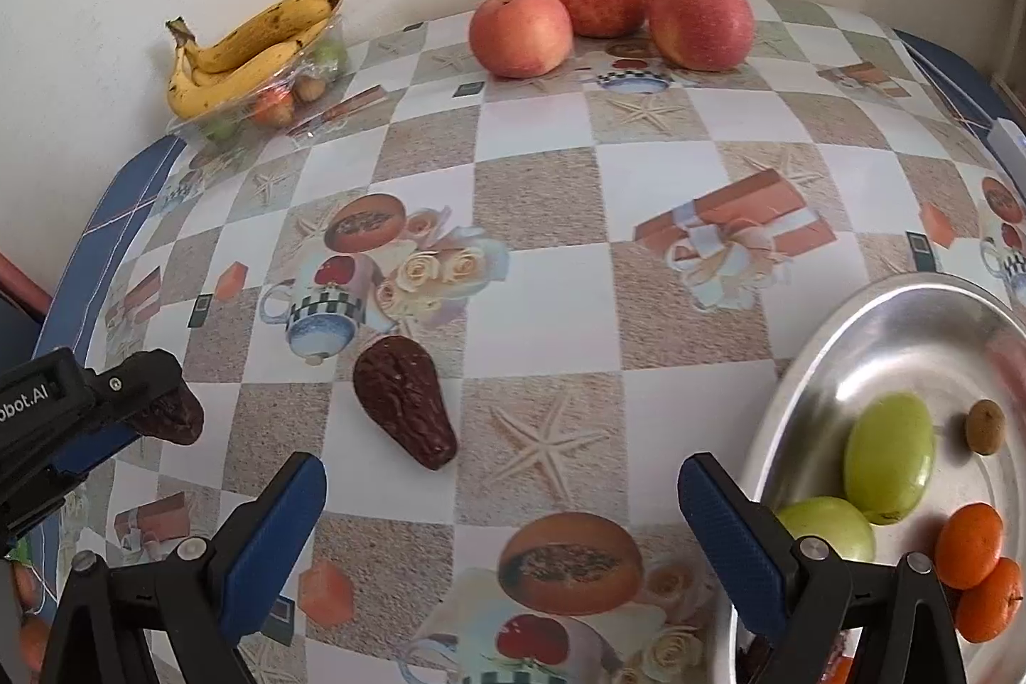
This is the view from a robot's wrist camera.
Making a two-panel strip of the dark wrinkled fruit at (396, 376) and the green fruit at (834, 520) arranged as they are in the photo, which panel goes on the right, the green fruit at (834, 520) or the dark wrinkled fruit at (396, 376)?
The green fruit
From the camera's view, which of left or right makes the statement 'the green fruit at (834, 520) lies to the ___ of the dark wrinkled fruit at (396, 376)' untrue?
Left
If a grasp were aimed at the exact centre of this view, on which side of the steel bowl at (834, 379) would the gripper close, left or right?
Left
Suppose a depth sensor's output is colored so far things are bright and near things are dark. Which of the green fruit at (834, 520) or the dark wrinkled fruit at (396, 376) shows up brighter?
The dark wrinkled fruit
